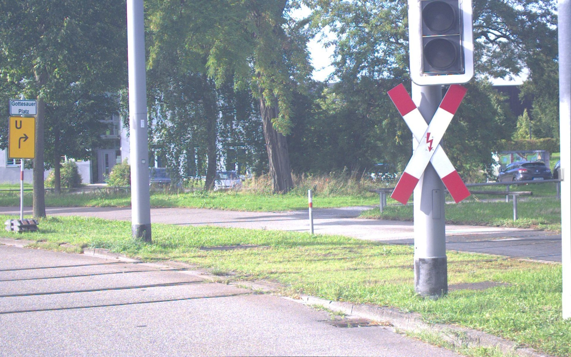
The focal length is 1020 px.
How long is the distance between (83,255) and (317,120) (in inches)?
930

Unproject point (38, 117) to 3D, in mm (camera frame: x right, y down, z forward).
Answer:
(-5267, -1234, 21906)

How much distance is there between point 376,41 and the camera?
37.2 meters

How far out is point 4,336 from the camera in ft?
30.5

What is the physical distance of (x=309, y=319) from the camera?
402 inches

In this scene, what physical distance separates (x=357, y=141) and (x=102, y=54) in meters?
20.9

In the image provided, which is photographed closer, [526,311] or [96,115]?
[526,311]

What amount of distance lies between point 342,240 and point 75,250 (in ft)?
16.1

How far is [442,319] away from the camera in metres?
9.31

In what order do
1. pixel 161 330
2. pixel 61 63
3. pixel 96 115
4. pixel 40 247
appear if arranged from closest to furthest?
pixel 161 330, pixel 40 247, pixel 61 63, pixel 96 115

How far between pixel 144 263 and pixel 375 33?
22.9 meters

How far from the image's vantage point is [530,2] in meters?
38.3

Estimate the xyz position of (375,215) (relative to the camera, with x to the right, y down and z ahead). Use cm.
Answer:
(228, 100, 2533)

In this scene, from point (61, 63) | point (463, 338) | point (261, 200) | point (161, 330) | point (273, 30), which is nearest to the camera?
point (463, 338)

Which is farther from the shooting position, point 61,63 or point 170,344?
point 61,63

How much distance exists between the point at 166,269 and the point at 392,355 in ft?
24.1

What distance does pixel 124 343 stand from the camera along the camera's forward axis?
8.81 metres

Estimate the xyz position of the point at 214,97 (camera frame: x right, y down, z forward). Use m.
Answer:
(-2.81, -3.13, 41.46)

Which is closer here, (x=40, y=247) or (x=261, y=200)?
(x=40, y=247)

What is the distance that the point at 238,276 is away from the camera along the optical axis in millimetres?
13844

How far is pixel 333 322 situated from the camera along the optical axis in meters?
9.90

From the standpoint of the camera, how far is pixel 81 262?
1614cm

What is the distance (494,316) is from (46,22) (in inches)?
643
